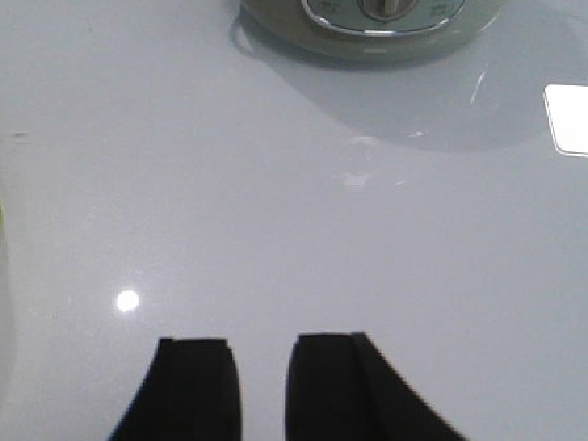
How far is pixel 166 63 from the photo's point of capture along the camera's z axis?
0.531 meters

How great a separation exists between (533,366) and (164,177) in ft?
0.864

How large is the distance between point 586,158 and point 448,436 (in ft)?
1.469

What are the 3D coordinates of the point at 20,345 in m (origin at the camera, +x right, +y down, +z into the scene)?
(-0.158, 0.072, 0.367)

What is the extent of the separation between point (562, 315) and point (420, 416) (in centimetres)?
34.2

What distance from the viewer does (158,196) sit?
44.2 cm

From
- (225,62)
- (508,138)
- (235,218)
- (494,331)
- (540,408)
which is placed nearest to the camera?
(540,408)

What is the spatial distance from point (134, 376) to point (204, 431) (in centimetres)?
28.9

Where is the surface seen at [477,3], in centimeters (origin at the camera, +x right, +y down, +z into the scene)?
(13.7, -16.3, 49.4)

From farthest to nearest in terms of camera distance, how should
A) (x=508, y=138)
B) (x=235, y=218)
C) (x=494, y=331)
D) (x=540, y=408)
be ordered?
(x=508, y=138) > (x=235, y=218) > (x=494, y=331) > (x=540, y=408)

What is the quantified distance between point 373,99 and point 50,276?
27.7cm

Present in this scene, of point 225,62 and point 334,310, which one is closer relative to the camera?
point 334,310

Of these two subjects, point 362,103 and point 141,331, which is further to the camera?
point 362,103

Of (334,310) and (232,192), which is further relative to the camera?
(232,192)

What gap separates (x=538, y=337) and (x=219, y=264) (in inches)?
7.64

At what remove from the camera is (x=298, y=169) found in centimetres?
46.3

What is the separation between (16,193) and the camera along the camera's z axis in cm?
43.7

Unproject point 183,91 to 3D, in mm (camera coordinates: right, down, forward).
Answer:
(-89, -103, 510)

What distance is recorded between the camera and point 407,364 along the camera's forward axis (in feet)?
1.228

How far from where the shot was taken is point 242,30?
56.4 centimetres

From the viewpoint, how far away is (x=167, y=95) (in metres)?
0.507

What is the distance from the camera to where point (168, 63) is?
1.744ft

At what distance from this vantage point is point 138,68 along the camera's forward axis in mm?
525
